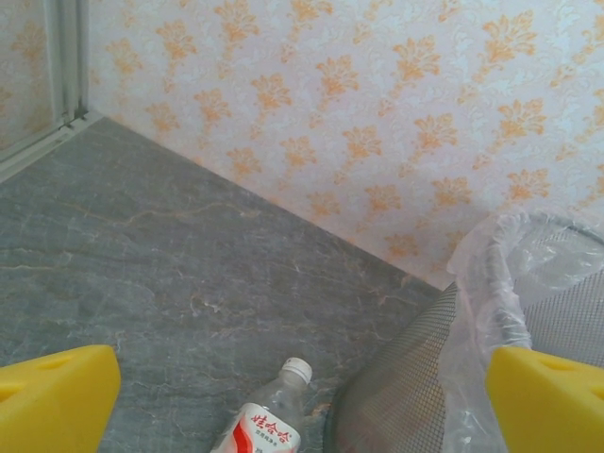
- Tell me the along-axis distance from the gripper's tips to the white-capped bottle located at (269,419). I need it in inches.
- 5.9in.
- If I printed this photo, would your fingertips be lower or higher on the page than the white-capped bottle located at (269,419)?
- Higher.
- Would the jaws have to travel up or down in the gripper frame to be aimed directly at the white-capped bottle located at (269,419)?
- Down.
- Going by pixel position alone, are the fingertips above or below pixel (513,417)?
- Above.
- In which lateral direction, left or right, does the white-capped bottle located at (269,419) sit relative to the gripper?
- Left.
